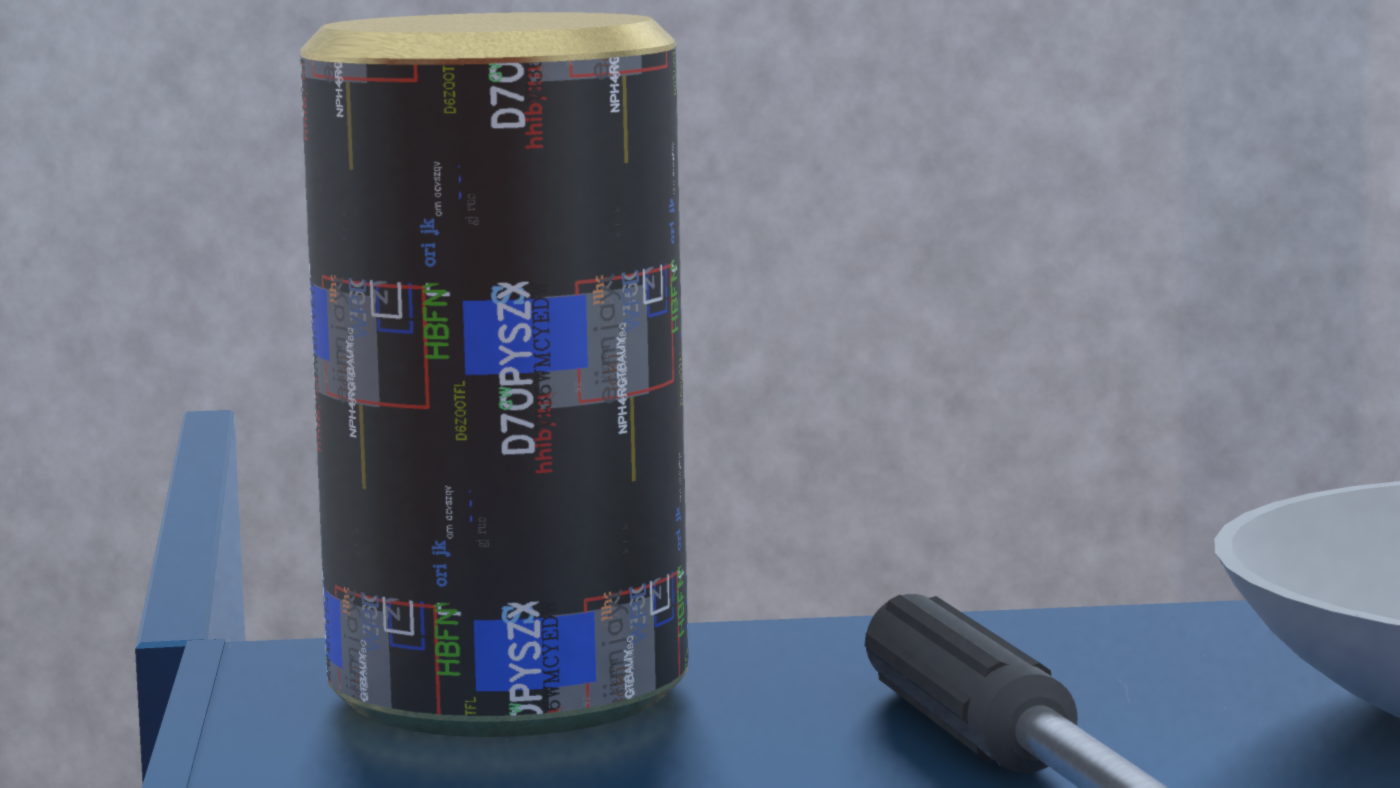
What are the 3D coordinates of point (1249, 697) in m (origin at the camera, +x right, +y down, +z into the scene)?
(0.098, 0.054, 0.535)

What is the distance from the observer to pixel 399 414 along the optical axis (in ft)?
1.671

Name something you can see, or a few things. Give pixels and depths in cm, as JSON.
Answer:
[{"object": "screwdriver", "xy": [989, 694], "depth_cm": 49.0}]

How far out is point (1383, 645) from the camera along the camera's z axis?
0.479 m

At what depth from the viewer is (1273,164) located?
3.954 meters

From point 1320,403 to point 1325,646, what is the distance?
11.752 feet

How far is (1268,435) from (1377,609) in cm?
352.3

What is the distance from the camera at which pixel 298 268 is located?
4.230 metres

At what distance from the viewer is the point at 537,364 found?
19.89 inches

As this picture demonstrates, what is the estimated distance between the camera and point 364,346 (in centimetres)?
51.1

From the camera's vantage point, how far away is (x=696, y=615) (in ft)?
13.827

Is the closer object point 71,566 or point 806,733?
point 806,733

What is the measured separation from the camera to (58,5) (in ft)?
13.859

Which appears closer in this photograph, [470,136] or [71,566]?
[470,136]

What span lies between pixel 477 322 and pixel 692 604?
3.723 metres

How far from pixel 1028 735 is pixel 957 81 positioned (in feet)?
11.721

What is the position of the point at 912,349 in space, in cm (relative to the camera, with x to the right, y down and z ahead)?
(29.1, -6.1, 408.8)
